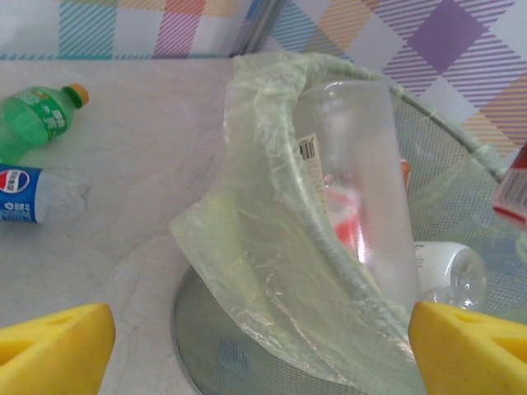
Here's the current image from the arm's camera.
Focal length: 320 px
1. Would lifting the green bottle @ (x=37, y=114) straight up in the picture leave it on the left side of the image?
yes
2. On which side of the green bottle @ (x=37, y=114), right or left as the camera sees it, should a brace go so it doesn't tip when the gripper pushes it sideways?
left
